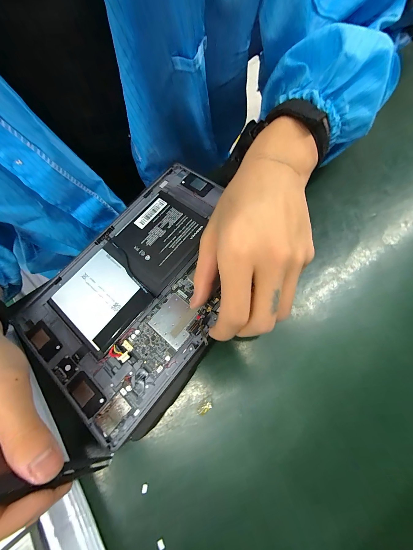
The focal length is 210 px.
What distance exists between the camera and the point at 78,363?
19.8 cm

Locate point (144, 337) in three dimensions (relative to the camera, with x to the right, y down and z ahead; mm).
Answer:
(-58, 59, 199)

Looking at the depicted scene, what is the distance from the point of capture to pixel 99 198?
237 mm

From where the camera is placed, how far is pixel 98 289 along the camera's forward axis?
222 millimetres

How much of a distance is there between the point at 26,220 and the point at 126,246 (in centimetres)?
9.8

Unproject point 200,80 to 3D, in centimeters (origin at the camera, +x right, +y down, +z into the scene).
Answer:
(-0.5, -17.6, 19.2)

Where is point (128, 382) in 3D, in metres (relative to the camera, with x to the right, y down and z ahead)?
(-0.069, 0.094, 0.187)

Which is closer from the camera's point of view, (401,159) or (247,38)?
(247,38)

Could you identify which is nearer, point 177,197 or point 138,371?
point 138,371

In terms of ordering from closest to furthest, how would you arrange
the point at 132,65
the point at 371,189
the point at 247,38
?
the point at 132,65 < the point at 247,38 < the point at 371,189

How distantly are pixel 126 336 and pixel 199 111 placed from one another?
243mm

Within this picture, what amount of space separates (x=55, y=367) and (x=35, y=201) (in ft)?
0.534

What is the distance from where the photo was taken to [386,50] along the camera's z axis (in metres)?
0.164

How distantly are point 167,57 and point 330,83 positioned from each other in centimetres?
13.7

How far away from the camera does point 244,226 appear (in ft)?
0.459

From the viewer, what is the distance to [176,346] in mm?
193

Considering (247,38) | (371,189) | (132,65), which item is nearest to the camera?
(132,65)

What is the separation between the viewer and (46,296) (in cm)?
22.6

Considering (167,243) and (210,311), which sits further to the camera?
(167,243)

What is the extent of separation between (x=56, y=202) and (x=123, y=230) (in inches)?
2.60

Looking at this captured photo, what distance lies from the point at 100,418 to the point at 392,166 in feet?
1.355

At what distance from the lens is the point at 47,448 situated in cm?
13.0

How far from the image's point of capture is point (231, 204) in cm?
15.9
